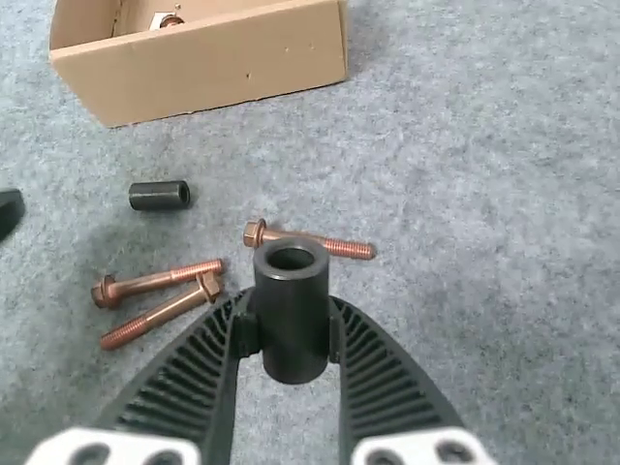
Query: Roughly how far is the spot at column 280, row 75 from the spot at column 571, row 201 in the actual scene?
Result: Somewhere around 20.2 cm.
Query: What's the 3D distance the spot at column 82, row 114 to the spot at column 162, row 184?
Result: That's roughly 12.1 cm.
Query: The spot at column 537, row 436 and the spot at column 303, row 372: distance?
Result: ~14.5 cm
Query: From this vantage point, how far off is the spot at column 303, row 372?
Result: About 12.4 cm from the camera.
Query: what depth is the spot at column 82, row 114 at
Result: 34.1 cm.
